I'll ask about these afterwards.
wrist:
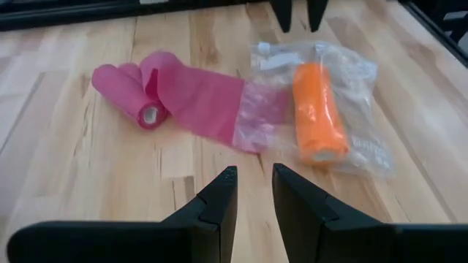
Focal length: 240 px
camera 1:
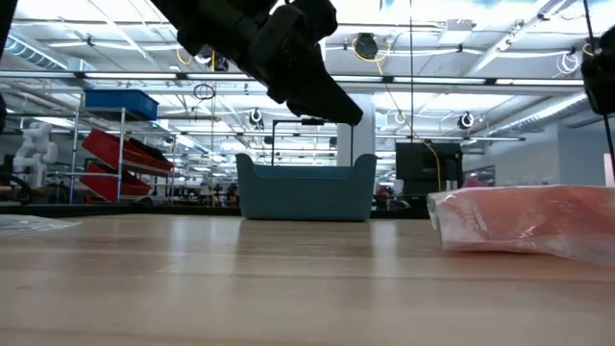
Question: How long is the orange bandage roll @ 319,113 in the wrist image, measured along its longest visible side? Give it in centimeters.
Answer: About 11cm.

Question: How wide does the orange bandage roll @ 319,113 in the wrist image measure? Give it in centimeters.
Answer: About 4cm.

